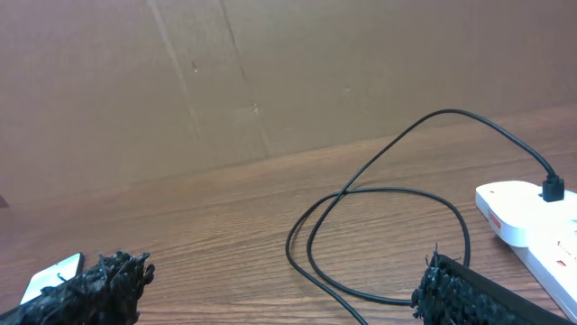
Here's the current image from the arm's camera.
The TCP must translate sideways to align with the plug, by 23.5 cm to the right.
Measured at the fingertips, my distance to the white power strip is 27.4 cm.
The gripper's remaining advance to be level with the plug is 15.3 cm.
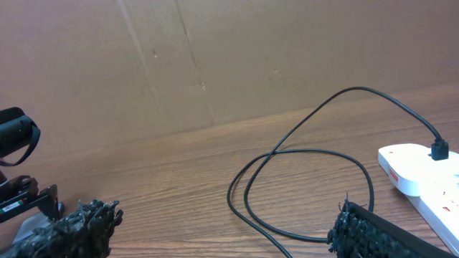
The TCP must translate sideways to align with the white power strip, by 21.9 cm to the right.
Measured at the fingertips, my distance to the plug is 28.6 cm.
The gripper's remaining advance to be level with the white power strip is 14.0 cm.
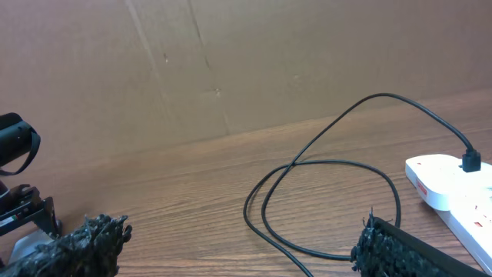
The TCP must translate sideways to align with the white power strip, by 21.9 cm to the right.
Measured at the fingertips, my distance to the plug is 28.6 cm.
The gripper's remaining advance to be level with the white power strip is 14.0 cm.
